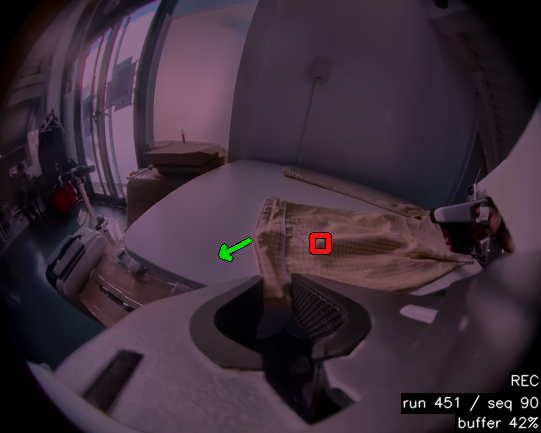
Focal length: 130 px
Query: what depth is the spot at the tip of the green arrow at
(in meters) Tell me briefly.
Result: Roughly 0.124 metres from the viewpoint.
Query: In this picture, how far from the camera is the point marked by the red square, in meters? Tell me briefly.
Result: 0.147 metres.
